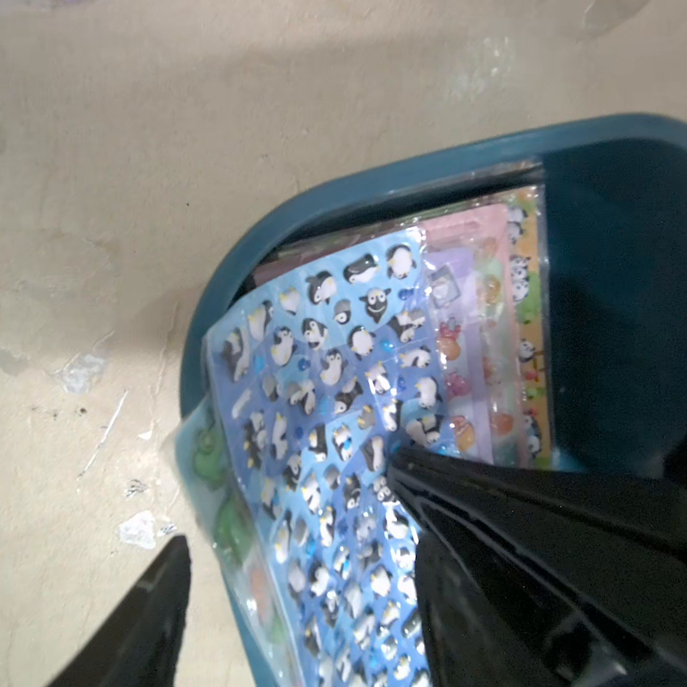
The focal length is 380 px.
Camera frame vertical offset sign from the gripper axis for the blue penguin sheet at pixel <324, 368>:
up
the blue penguin sheet at pixel <324, 368> z distance from camera:
0.12 m
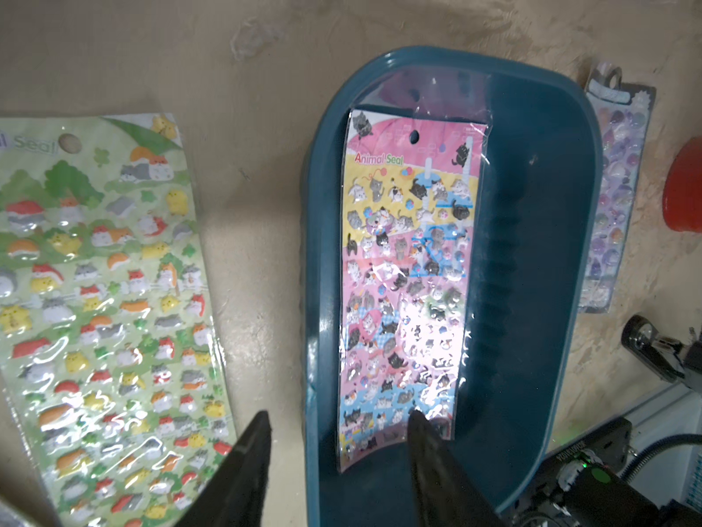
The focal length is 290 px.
Camera frame vertical offset sign from the gripper axis for the green hamster sheet at pixel <66, 200>:
up
the green hamster sheet at pixel <66, 200> z distance from camera:
0.14 m
